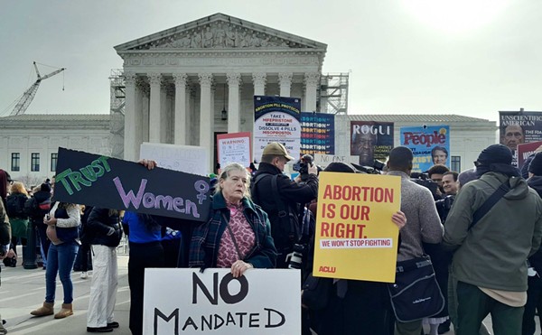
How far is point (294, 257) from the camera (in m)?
4.13
